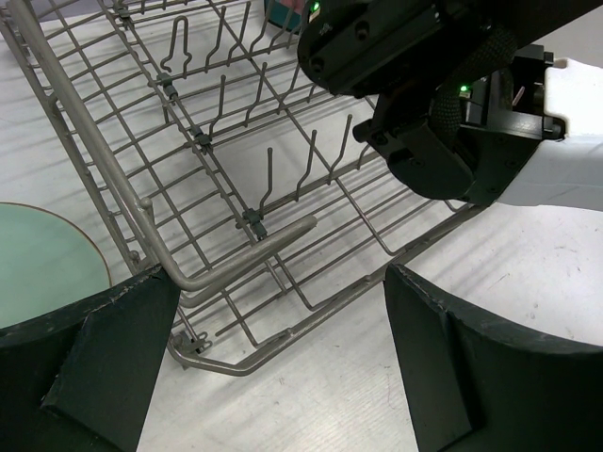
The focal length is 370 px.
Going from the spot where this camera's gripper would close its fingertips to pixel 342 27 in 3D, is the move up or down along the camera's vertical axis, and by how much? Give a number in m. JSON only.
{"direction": "up", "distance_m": 0.101}

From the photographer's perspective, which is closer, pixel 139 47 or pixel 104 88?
pixel 104 88

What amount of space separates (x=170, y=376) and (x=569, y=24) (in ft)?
2.616

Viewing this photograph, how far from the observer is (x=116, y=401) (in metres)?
0.099

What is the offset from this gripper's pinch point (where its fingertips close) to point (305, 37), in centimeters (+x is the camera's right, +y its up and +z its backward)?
(1.0, 10.1, -1.2)

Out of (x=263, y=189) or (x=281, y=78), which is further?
(x=281, y=78)

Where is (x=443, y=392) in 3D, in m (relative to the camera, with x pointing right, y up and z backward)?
(0.037, -0.040, -0.090)

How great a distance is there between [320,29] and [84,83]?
1.211ft

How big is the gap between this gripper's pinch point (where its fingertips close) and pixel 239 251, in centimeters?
24.5

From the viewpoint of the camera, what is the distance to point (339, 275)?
0.405m

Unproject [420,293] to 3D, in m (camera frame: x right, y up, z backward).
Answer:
(0.036, -0.018, -0.107)

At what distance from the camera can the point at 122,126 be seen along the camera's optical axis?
40.6 centimetres

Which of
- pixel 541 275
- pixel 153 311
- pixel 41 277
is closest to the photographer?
pixel 153 311

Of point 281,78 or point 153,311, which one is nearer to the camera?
point 153,311

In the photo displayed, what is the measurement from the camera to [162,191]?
0.377 metres

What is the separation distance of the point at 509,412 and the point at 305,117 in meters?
0.444

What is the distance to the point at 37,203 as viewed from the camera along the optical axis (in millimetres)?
357

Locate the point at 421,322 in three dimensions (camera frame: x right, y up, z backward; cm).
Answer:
(3.6, -2.7, -10.5)

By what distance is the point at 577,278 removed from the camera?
19.08 inches

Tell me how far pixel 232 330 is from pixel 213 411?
0.237 feet

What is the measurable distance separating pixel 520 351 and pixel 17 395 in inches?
3.40

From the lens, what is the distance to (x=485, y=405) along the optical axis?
70 millimetres

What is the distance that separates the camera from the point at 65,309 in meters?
0.095

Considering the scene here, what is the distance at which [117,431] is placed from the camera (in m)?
0.099

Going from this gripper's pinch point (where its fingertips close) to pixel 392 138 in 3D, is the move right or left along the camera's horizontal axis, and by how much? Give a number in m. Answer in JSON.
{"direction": "right", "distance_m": 0.053}

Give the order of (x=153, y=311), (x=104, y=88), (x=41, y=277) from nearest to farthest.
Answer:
(x=153, y=311), (x=41, y=277), (x=104, y=88)

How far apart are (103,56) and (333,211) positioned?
0.320m
